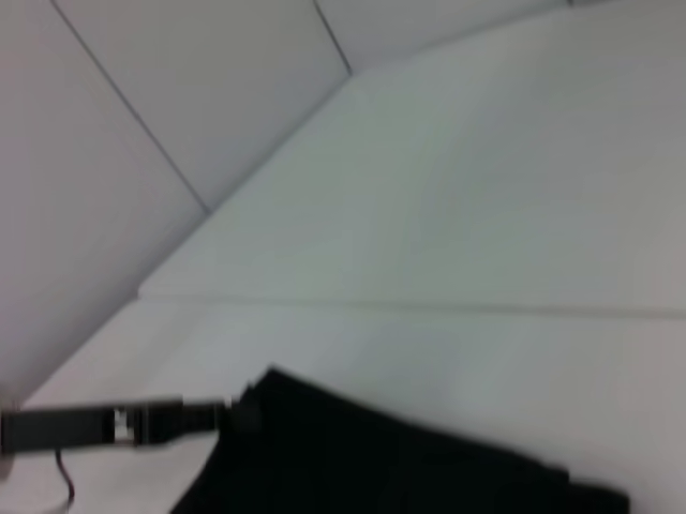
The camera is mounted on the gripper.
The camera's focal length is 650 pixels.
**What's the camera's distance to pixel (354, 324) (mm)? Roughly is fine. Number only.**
540

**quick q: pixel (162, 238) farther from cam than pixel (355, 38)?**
no

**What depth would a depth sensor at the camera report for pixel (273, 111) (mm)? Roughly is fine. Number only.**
1028

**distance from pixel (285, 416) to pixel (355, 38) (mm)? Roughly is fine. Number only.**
775

